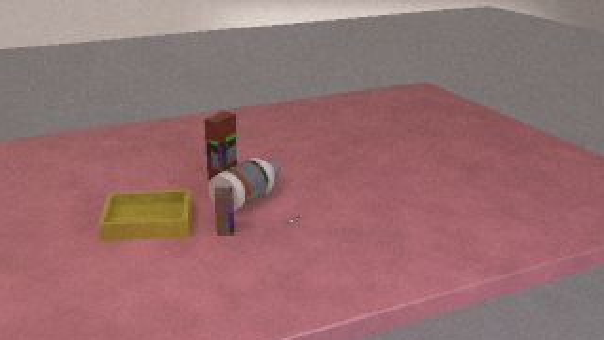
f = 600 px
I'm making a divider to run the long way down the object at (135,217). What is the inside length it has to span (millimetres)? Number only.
101
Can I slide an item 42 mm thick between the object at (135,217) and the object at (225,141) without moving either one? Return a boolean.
True
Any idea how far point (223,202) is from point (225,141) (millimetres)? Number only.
173
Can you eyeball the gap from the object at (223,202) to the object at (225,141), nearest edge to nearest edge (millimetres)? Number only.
139
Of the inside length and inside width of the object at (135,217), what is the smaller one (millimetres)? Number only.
81
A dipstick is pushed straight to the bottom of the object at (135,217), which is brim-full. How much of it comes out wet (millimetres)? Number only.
17
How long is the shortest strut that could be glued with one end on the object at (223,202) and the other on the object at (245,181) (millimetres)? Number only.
31
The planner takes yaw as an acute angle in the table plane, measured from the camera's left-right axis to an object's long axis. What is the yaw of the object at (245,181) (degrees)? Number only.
55
